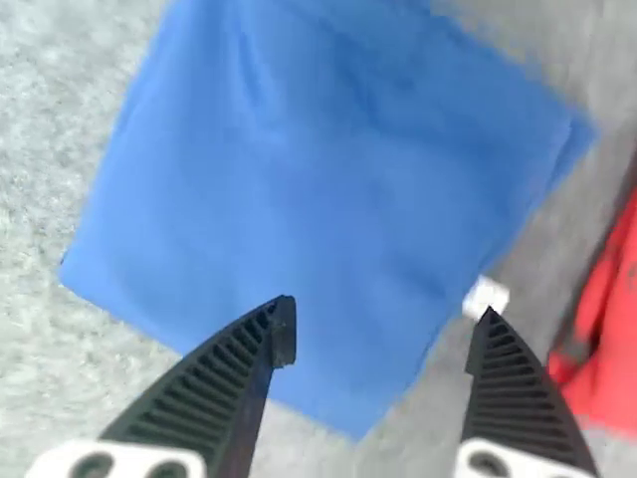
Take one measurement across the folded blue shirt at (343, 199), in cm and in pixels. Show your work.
Real size ≈ 16.4 cm
Endpoints: (134, 81), (478, 275)
Apparent size = sqrt((478 - 134)^2 + (275 - 81)^2) = 395 px
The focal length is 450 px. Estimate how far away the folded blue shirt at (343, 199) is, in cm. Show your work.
Distance = focal length * real size / apparent size = 450 * 16.4 / 395 = 18.7 cm
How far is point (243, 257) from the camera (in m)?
0.20
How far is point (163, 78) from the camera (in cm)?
18.2
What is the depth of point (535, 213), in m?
0.18
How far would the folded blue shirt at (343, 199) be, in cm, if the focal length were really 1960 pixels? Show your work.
Distance = focal length * real size / apparent size = 1960 * 16.4 / 395 = 81.4 cm
